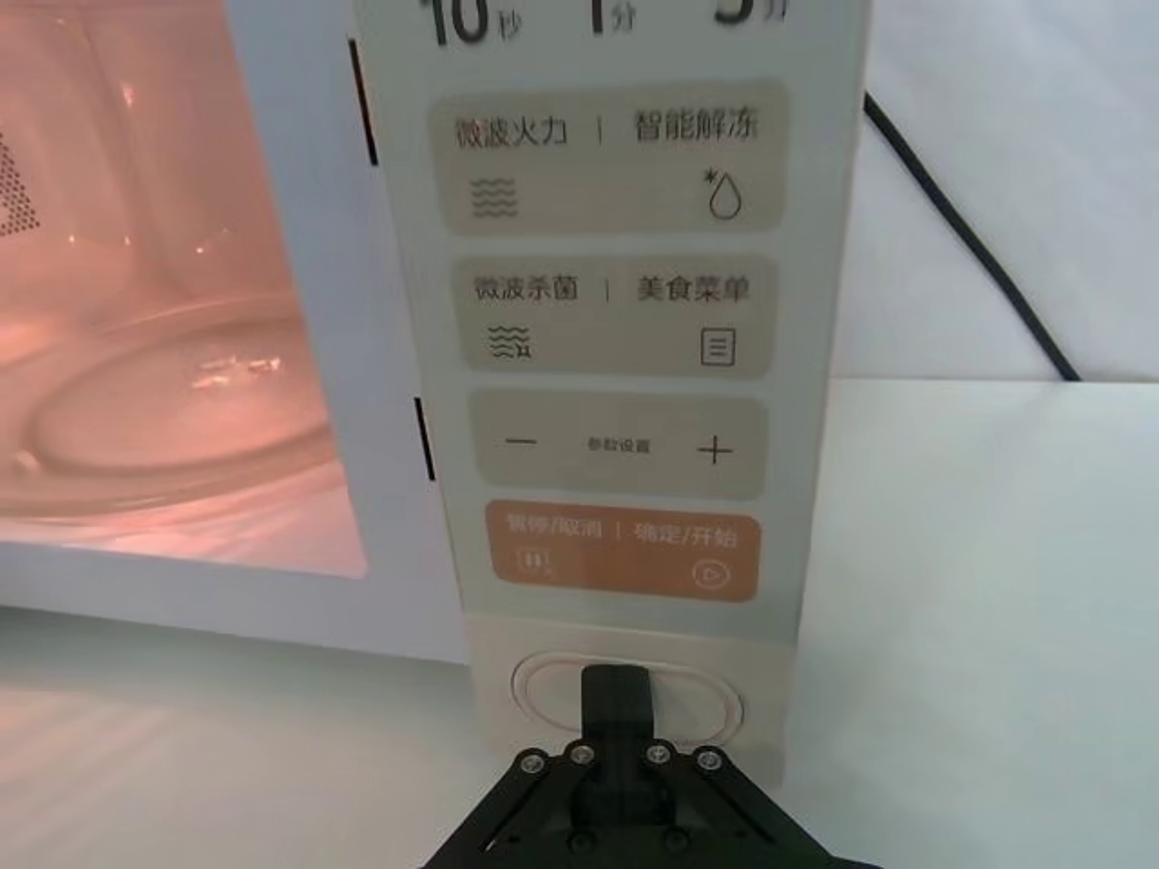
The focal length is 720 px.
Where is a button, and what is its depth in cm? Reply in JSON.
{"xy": [573, 442], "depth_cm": 14.3}
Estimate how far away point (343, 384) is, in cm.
15.1
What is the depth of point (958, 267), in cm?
39.0
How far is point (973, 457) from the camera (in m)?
0.345
